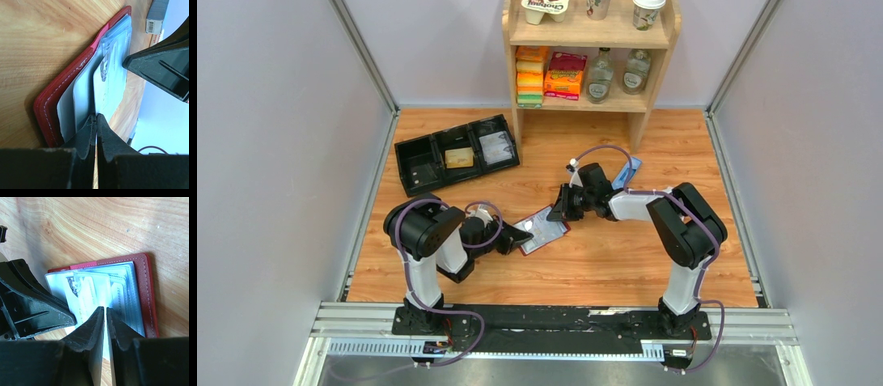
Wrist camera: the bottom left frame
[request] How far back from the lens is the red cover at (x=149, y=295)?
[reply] 12.2 centimetres
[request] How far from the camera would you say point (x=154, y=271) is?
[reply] 11.9 centimetres
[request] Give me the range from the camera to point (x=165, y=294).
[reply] 11.7 centimetres
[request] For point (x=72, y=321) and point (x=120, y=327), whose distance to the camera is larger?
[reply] point (x=72, y=321)
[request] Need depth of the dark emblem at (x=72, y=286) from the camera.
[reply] 18.5 centimetres
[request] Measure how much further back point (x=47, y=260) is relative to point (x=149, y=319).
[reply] 11.3 centimetres
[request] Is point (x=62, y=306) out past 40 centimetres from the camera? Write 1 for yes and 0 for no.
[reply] 0
